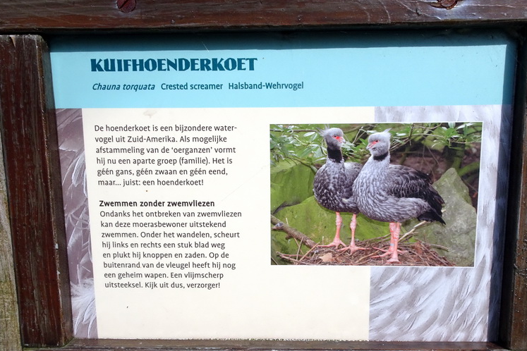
- Figure out the length of the informational placard located at column 219, row 171. Tell me briefly.
- Roughly 0.410 m at its longest.
